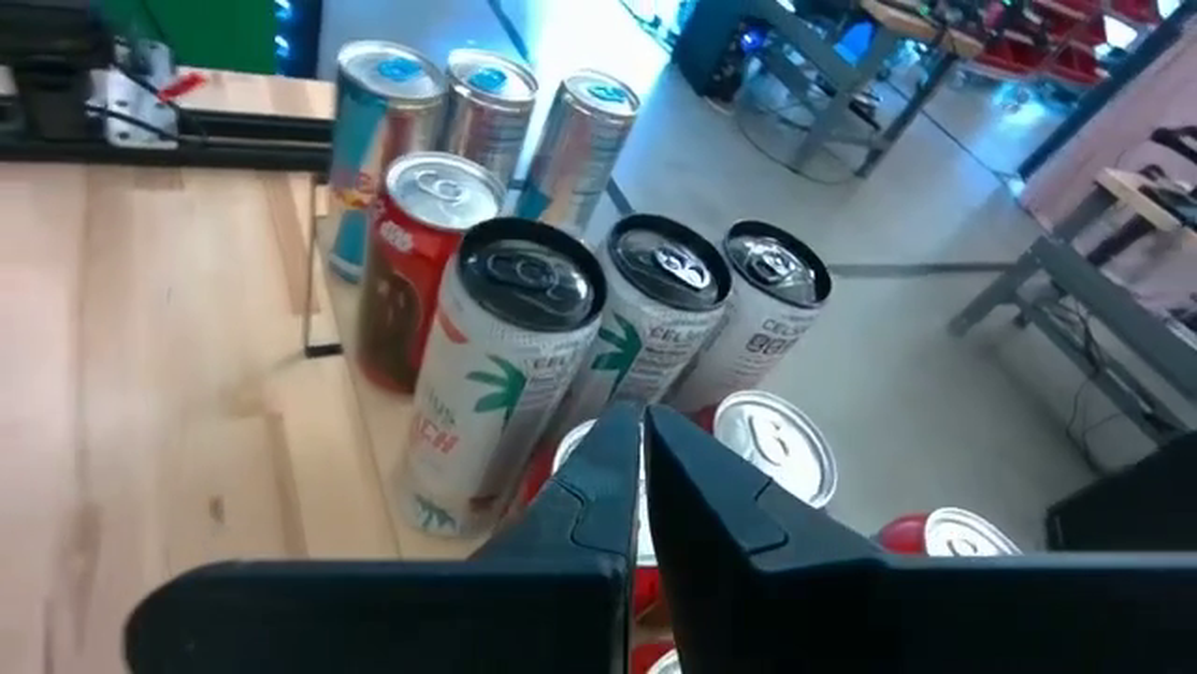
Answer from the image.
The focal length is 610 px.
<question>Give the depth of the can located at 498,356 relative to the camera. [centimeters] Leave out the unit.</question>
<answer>20.0</answer>
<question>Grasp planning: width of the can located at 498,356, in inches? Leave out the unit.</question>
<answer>2.1</answer>
